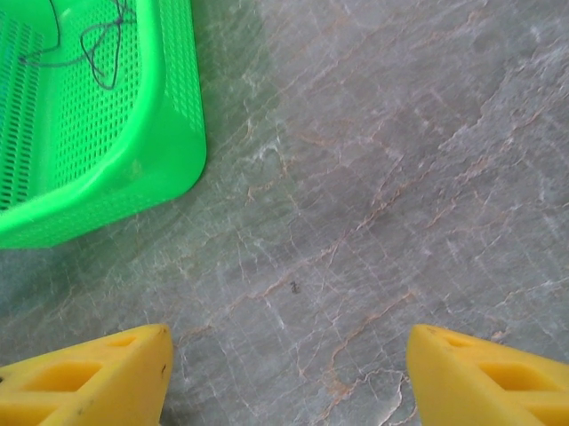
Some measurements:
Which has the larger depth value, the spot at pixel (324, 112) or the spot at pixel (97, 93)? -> spot at pixel (97, 93)
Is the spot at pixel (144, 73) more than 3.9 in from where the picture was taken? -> yep
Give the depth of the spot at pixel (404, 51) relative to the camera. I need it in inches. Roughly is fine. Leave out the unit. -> 9
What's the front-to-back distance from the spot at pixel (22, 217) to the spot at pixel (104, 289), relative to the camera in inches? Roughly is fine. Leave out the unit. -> 4
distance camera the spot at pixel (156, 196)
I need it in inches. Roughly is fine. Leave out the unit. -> 10
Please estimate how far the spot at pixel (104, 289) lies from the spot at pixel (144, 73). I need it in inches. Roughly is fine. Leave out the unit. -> 7
